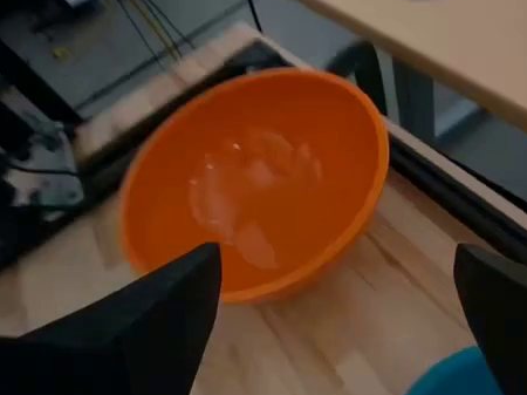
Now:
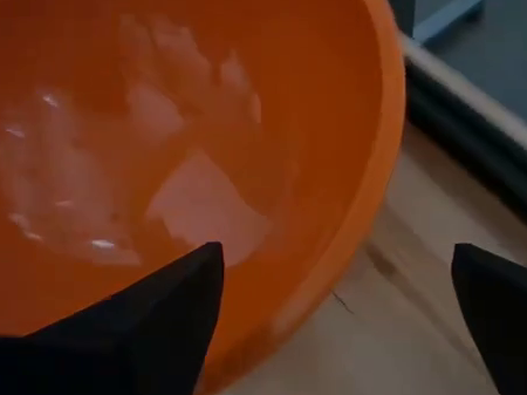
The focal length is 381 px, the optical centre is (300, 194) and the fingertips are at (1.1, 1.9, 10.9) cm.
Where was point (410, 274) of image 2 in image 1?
[410, 268]
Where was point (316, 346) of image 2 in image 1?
[350, 305]
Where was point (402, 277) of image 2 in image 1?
[405, 270]
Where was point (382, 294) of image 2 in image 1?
[392, 278]
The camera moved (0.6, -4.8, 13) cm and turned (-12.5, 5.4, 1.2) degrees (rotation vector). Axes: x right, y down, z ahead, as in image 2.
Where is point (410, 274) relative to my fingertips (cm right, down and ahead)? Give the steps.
Match in image 1: (410, 268)
Lens distortion: small
With the camera's turn undone = (410, 268) rotated by (12.5, -5.4, -1.2) degrees = (371, 181)
Disparity in y = 181 - 274 = -93 px
Pixels from centre = 181 - 194 = -13 px
Depth = (focal length · move down - pixels from centre · move ahead) / disparity = (381 · (-4.8) - (-13) · 13) / (-93) = (-1828.8 - (-169)) / (-93) = -1659.8 / (-93) = 17.8 cm
Right of the camera = (x - centre x) · depth / focal length = (410 - 300) · 17.8 / 381 = 5.1 cm
Down from the camera = (y - centre y) · depth / focal length = (274 - 194) · 17.8 / 381 = 3.7 cm
From the fingertips = (right, down, depth) - fingertips = (5.1, 3.7, 17.8) - (1.1, 1.9, 10.9) = (4.0, 1.8, 6.9) cm
If I closed now, would that point be between the fingertips? no
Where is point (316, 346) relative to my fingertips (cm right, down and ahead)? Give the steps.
Match in image 1: (350, 305)
Lens distortion: small
With the camera's turn undone = (350, 305) rotated by (12.5, -5.4, -1.2) degrees = (314, 218)
Disparity in y = 218 - 346 = -128 px
Pixels from centre = 218 - 194 = 24 px
Depth = (focal length · move down - pixels from centre · move ahead) / disparity = (381 · (-4.8) - 24 · 13) / (-128) = (-1828.8 - 312) / (-128) = -2140.8 / (-128) = 16.7 cm
Right of the camera = (x - centre x) · depth / focal length = (316 - 300) · 16.7 / 381 = 0.7 cm
Down from the camera = (y - centre y) · depth / focal length = (346 - 194) · 16.7 / 381 = 6.7 cm
From the fingertips = (right, down, depth) - fingertips = (0.7, 6.7, 16.7) - (1.1, 1.9, 10.9) = (-0.4, 4.8, 5.8) cm
If I closed now, would that point be between the fingertips? no
